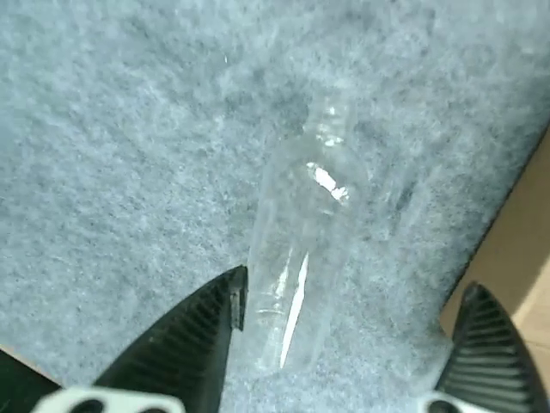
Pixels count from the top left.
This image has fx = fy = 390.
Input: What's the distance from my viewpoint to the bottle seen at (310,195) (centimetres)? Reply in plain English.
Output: From the viewpoint of this photo, the bottle seen at (310,195) is 17.0 centimetres away.
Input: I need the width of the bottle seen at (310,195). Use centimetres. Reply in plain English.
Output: The bottle seen at (310,195) is roughly 4.7 centimetres across.
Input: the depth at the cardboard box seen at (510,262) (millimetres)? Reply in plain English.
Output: In this image, the depth of the cardboard box seen at (510,262) is roughly 160 millimetres.
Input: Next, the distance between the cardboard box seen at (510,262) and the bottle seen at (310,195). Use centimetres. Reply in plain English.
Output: The direct distance between the cardboard box seen at (510,262) and the bottle seen at (310,195) works out to 8.7 centimetres.
